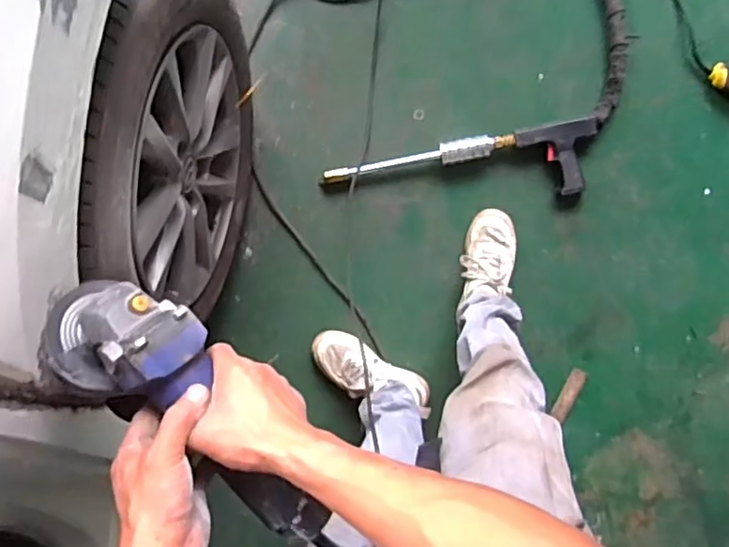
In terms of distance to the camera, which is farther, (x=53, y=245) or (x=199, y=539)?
(x=53, y=245)

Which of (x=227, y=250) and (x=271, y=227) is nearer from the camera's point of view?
(x=227, y=250)

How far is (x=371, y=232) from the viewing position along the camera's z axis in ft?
4.168

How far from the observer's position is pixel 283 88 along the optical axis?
1219 mm

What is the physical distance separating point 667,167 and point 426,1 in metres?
0.625

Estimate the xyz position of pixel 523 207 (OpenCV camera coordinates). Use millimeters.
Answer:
(341, -141, 1229)

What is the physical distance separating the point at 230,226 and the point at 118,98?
0.526 m

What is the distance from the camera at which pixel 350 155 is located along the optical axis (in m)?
1.228

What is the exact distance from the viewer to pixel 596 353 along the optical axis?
127.8 centimetres

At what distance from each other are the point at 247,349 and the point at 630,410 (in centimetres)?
86.0

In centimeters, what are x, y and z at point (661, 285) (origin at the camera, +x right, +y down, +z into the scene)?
(66.3, 2.7, 127.6)

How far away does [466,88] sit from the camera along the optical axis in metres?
1.202

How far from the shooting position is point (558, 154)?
1.192m

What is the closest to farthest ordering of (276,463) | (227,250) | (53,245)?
(276,463) < (53,245) < (227,250)

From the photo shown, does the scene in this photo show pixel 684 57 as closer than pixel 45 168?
No

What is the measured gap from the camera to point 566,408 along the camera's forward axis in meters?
1.288

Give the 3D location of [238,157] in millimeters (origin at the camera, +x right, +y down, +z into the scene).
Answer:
(-244, -228, 1148)

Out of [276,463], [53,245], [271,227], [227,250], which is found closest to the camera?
[276,463]

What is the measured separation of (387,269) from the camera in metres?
1.287

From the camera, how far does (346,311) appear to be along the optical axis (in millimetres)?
1253

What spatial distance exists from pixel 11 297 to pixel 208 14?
0.523 metres

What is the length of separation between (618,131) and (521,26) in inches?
11.99

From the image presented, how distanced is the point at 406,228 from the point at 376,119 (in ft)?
0.785
